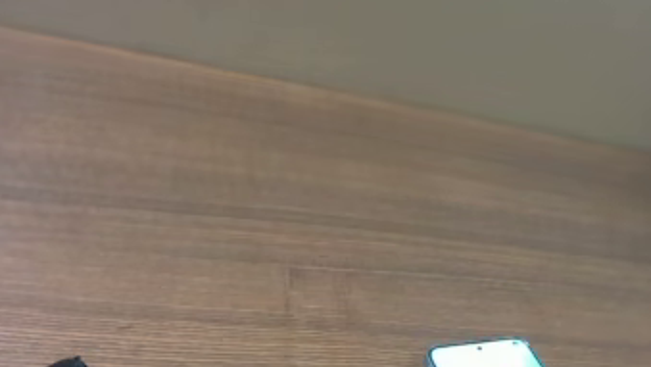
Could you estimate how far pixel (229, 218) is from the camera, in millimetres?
419 millimetres
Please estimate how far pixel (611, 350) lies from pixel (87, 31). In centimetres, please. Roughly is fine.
51 centimetres
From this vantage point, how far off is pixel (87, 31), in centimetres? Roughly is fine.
58 centimetres
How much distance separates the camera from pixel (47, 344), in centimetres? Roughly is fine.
31 centimetres
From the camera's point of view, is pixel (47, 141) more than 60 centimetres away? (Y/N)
N
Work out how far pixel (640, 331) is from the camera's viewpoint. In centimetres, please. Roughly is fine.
42 centimetres
